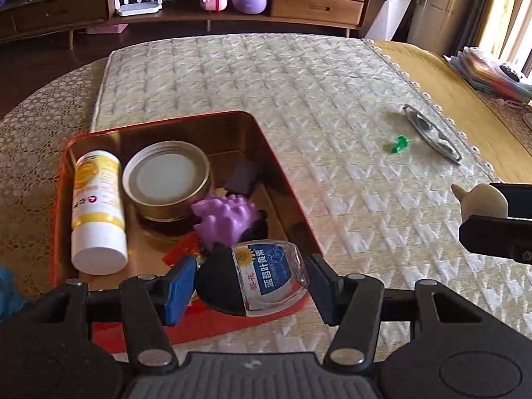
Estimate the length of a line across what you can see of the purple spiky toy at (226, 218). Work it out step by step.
Physical span ≈ 4.8 cm
Opposite edges: (197, 223), (259, 214)
Span in pixels = √((259 - 197)² + (223 - 214)²) = 63 px
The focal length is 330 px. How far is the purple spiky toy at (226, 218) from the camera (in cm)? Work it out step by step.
Depth = focal length · physical span / span in pixels = 330 · 4.8 / 63 = 25.1 cm
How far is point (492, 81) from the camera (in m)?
0.56
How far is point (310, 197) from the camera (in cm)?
33.1
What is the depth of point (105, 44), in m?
1.58
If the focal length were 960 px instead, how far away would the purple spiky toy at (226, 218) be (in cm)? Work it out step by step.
Depth = focal length · physical span / span in pixels = 960 · 4.8 / 63 = 73.1 cm
